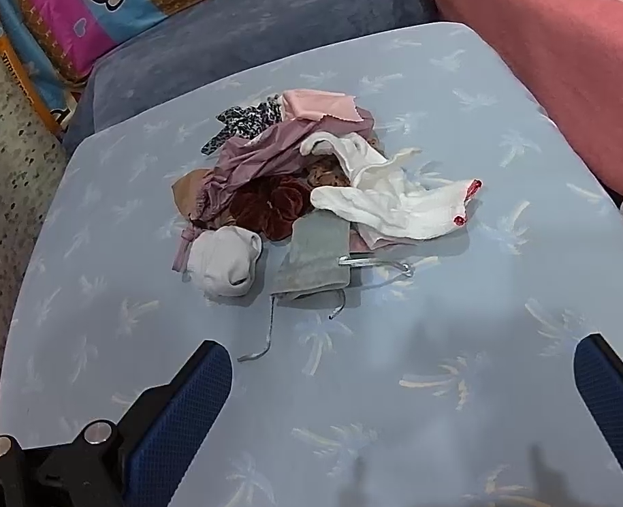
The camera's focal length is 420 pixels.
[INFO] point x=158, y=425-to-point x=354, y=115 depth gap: 11.0 inches
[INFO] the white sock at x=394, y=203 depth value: 12.7 inches
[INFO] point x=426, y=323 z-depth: 11.3 inches
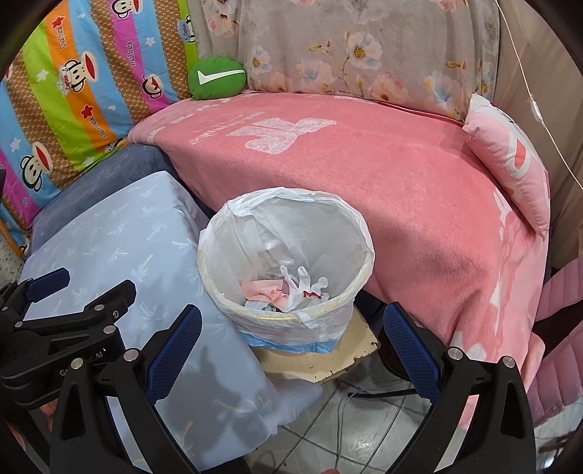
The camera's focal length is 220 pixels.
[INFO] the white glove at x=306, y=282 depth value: 17.6 inches
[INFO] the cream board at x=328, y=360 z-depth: 17.1 inches
